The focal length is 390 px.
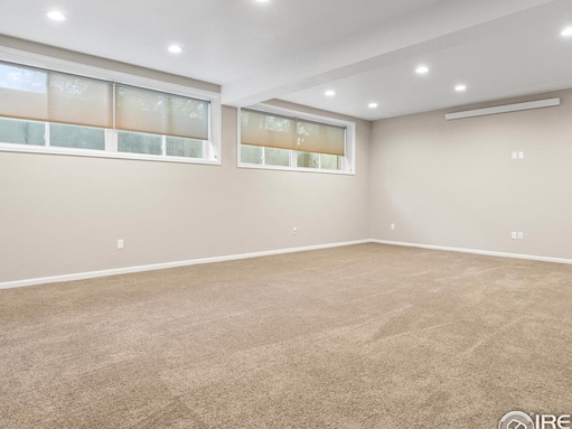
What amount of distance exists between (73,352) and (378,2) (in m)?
3.61

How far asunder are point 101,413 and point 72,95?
4.03m

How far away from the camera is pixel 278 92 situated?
528cm

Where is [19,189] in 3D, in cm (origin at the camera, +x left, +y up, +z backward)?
(290, 27, -416)

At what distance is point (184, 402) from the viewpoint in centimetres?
183

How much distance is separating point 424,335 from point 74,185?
162 inches

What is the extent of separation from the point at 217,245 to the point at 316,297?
250 centimetres

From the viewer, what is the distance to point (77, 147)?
467 centimetres

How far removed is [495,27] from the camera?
3.30 m

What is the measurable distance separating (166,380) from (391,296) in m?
2.51

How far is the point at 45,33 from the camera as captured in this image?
3.97 metres

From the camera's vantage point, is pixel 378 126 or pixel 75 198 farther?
pixel 378 126

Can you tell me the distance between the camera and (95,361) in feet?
7.56

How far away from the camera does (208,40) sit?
420 cm

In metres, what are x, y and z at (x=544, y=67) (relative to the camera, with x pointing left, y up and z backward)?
(-3.26, 1.84, -5.02)

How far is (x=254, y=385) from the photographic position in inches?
79.1

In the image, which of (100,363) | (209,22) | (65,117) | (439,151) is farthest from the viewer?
(439,151)

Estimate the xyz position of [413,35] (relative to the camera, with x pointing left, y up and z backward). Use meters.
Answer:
(-1.17, 1.64, -3.64)

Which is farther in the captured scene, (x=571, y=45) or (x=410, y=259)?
(x=410, y=259)

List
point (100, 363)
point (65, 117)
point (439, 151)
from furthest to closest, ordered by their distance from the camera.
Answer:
point (439, 151) > point (65, 117) > point (100, 363)

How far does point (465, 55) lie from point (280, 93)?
2286 millimetres

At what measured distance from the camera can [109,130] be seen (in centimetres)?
492
